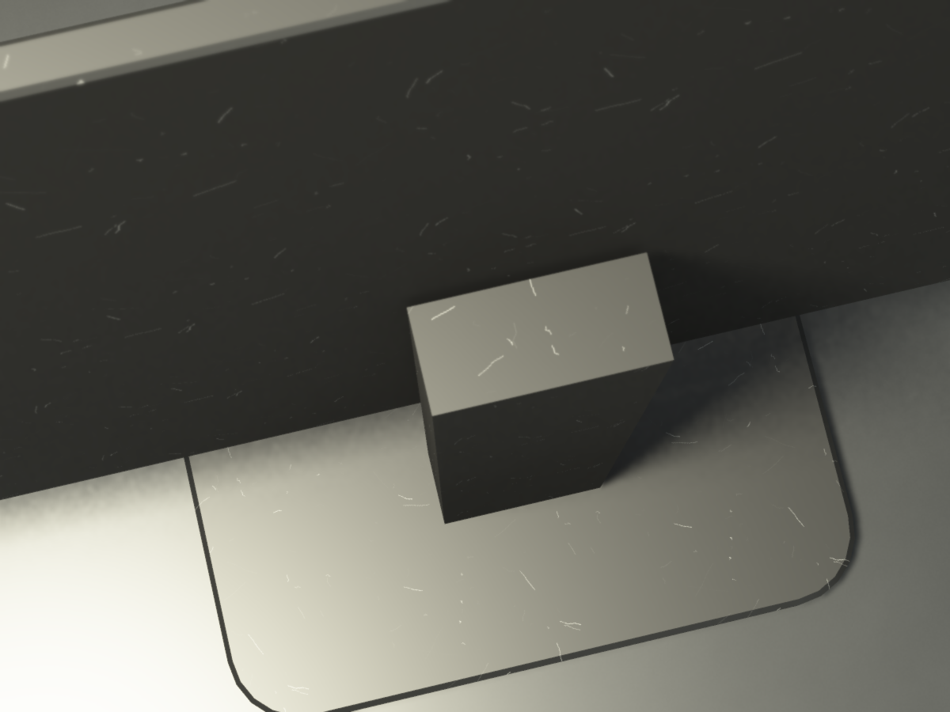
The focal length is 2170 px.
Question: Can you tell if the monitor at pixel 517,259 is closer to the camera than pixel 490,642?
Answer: Yes

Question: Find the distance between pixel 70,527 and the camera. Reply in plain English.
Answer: The range from the camera to pixel 70,527 is 75.5 cm.

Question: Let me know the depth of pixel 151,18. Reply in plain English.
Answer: Pixel 151,18 appears at a camera distance of 28.8 cm.

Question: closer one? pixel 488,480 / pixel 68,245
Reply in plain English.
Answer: Between pixel 488,480 and pixel 68,245, the one that comes first in depth is pixel 68,245.

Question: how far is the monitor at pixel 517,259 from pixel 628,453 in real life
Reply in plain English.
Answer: The distance separating pixel 628,453 and the monitor at pixel 517,259 is roughly 29.2 cm.

